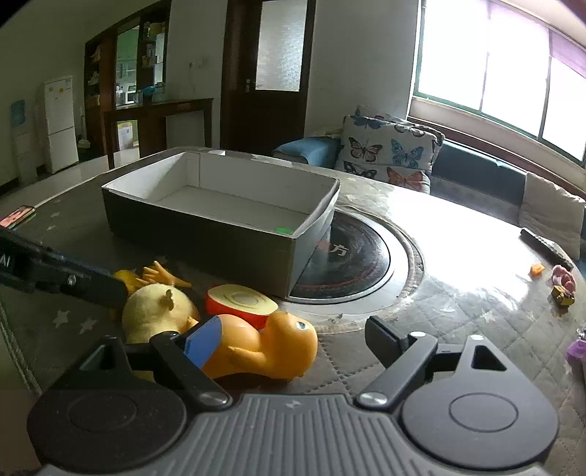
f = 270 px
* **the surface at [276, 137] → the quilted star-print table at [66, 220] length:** 2.156m
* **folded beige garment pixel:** no folded beige garment in view
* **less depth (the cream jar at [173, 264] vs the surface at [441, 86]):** no cream jar in view
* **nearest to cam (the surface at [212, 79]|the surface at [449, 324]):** the surface at [449, 324]
